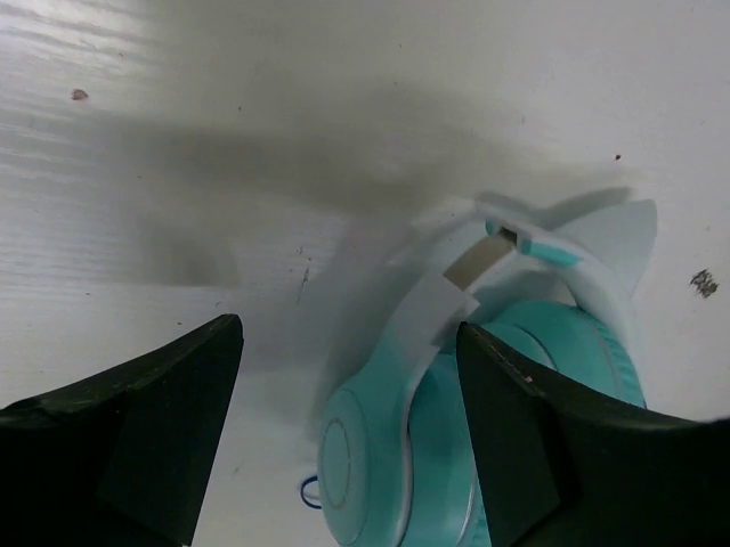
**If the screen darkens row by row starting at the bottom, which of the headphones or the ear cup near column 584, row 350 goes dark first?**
the headphones

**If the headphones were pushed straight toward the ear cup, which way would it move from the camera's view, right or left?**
right

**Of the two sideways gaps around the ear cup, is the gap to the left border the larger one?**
yes

